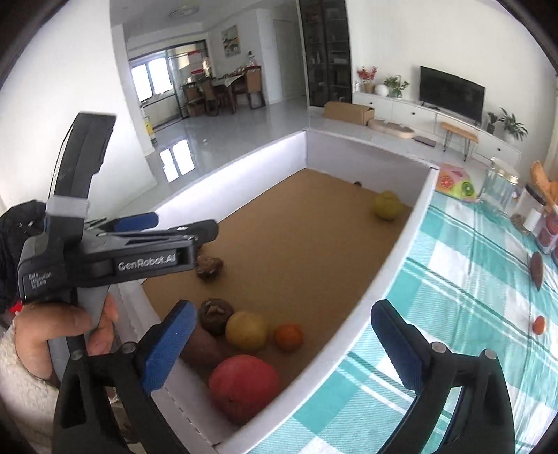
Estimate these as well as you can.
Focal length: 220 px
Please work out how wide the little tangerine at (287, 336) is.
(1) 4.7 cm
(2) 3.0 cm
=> 2
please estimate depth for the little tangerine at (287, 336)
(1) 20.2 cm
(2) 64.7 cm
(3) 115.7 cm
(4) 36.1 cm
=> 1
